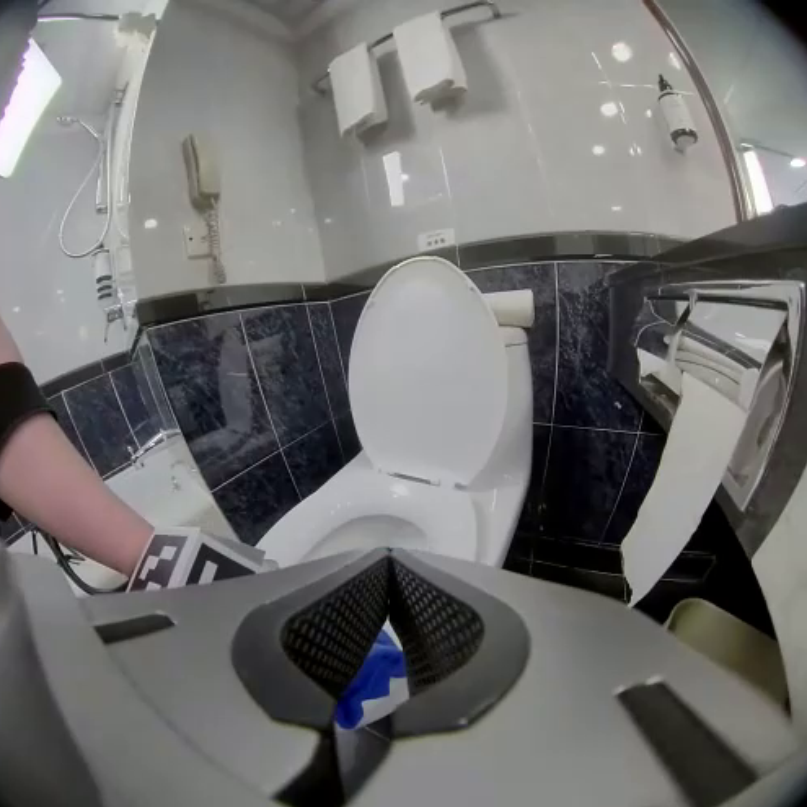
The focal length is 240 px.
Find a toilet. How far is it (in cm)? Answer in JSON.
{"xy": [439, 476], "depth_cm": 47.4}
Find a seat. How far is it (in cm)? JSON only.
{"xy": [366, 509], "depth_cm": 49.5}
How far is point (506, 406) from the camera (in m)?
0.39
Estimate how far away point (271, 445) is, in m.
0.67
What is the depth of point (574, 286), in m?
0.43
